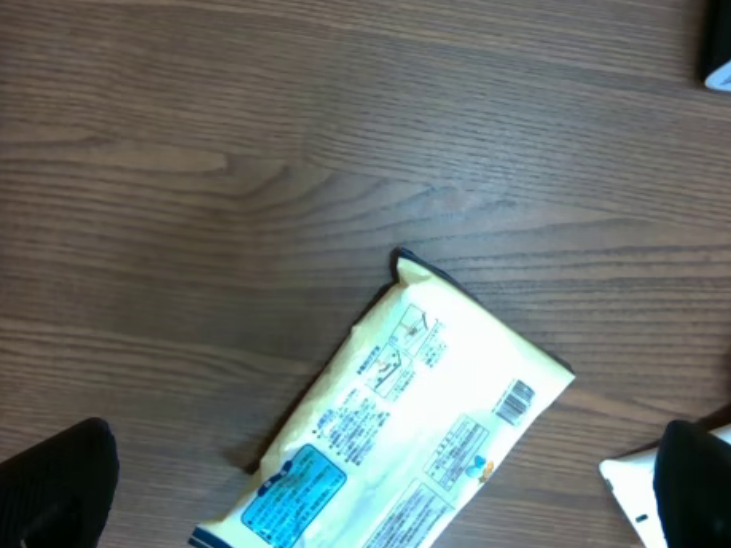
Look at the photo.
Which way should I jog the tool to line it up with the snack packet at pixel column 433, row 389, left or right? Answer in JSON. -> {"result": "right"}
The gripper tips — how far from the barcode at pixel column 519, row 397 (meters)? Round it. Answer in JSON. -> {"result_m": 0.24}
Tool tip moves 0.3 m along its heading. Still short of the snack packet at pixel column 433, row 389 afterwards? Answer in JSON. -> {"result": false}
